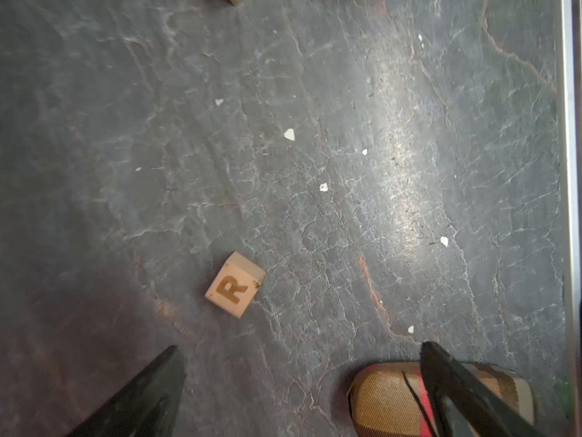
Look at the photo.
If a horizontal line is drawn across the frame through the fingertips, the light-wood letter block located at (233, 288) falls above it.
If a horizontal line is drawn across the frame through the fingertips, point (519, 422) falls below it.
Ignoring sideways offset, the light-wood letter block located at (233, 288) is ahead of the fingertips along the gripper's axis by 3 in.
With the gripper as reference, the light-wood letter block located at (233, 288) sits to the left.
